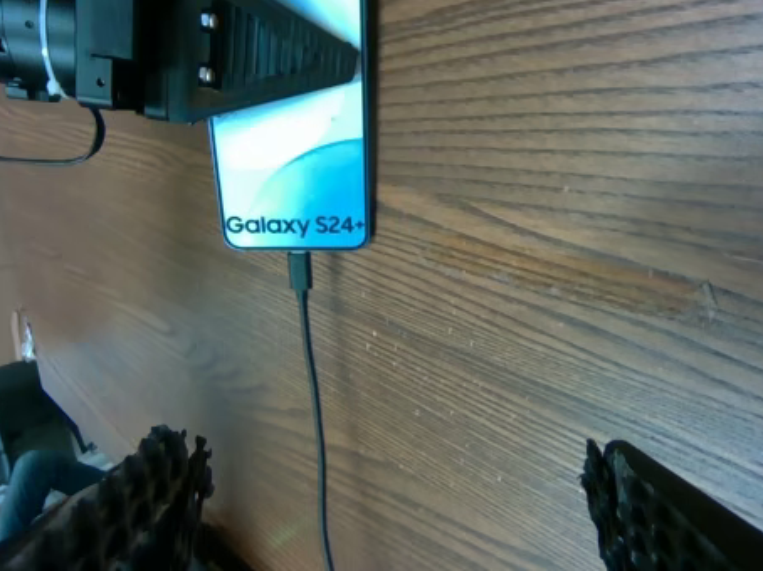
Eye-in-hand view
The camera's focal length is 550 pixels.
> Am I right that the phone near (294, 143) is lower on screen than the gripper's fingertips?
No.
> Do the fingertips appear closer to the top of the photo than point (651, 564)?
Yes.
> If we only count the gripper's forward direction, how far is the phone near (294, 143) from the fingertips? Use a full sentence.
Counting only the direction the gripper points, the phone near (294, 143) is ahead of the jaw tips by 18.3 centimeters.
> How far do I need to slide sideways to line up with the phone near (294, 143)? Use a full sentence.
The horizontal offset in the image from the tool tip to the phone near (294, 143) is 5.4 centimeters to the left.
